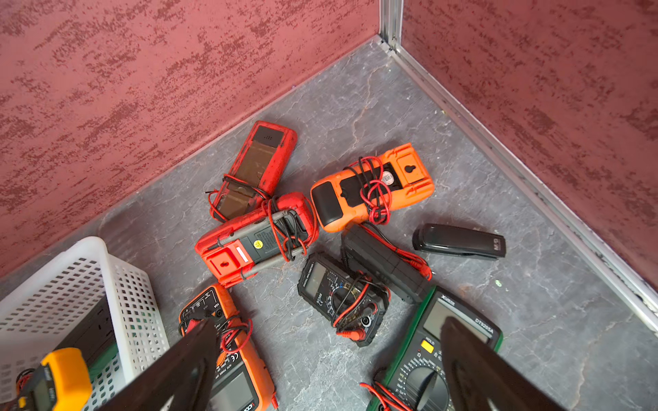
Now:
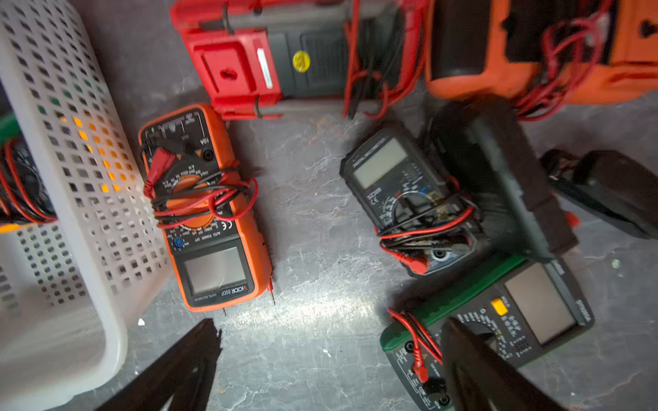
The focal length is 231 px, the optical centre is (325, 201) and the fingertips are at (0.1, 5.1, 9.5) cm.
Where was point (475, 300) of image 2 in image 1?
[411, 348]
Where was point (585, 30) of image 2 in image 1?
[377, 183]
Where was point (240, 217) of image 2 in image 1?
[243, 347]
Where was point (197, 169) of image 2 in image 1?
[213, 325]
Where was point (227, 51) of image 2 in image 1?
[222, 254]
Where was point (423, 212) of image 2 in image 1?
[346, 297]
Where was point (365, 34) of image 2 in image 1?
[282, 223]
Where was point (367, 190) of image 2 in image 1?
[315, 298]
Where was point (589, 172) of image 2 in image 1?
[421, 238]
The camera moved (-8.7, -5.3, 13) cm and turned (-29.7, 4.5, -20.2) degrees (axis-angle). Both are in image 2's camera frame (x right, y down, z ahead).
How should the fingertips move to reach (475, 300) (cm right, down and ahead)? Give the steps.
Same point in image 1: (411, 348)
Lens distortion: small
Without the rotation = (411, 348) rotated by (29.7, -4.5, 20.2) degrees = (352, 226)
Disparity in x = 352 - 475 = -123 px
Pixels from centre = 352 - 325 = 27 px
Depth = (focal length * move right - pixels from centre * move ahead) / disparity = (231 * (-8.7) - 27 * 13) / (-123) = (-2009.7 - 351) / (-123) = -2360.7 / (-123) = 19.2 cm
Right of the camera: about 12.5 cm
Down from the camera: about 7.7 cm
From the fingertips = (right, down, depth) - fingertips = (12.5, 7.7, 19.2) - (0.1, 5.1, 9.5) = (12.4, 2.6, 9.7) cm
Between the fingers? no
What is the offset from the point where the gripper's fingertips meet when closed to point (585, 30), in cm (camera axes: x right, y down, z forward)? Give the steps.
Same point in image 1: (377, 183)
Lens distortion: small
Without the rotation = (377, 183) rotated by (29.7, -4.5, 20.2) degrees = (392, 70)
Disparity in x = 392 - 585 = -193 px
Pixels from centre = 392 - 325 = 67 px
Depth = (focal length * move right - pixels from centre * move ahead) / disparity = (231 * (-8.7) - 67 * 13) / (-193) = (-2009.7 - 871) / (-193) = -2880.7 / (-193) = 14.9 cm
Right of the camera: about 16.9 cm
Down from the camera: about -10.3 cm
From the fingertips = (right, down, depth) - fingertips = (16.9, -10.3, 14.9) - (0.1, 5.1, 9.5) = (16.8, -15.4, 5.4) cm
Between the fingers? no
